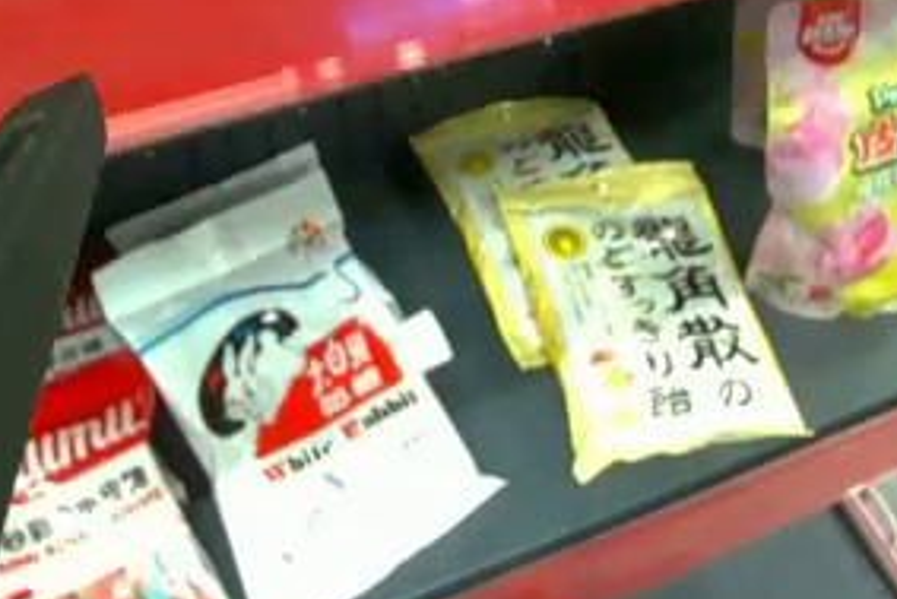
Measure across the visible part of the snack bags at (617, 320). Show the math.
True size: about 12.4 cm
Endpoints: (545, 340), (744, 285)
Size in the image = sqrt((744 - 545)^2 + (340 - 285)^2) = 206 px
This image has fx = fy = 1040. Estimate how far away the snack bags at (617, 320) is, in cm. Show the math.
Depth = focal length * true size / size in the image = 1040 * 12.4 / 206 = 62.6 cm
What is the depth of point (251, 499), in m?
0.509
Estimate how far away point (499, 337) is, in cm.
60.1
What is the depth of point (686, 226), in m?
0.632
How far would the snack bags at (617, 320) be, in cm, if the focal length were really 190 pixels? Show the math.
Depth = focal length * true size / size in the image = 190 * 12.4 / 206 = 11.4 cm
